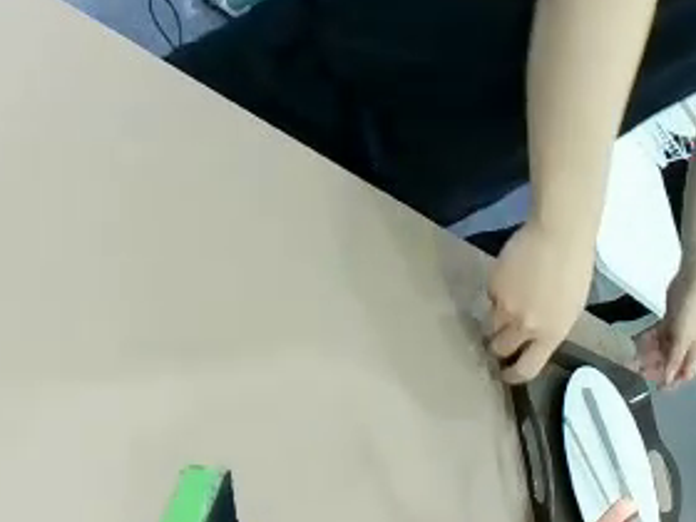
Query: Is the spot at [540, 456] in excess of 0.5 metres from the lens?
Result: yep
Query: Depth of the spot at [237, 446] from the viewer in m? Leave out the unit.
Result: 0.538
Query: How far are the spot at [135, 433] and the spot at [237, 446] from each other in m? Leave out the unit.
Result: 0.079
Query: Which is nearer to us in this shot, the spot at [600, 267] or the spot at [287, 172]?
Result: spot at [287, 172]
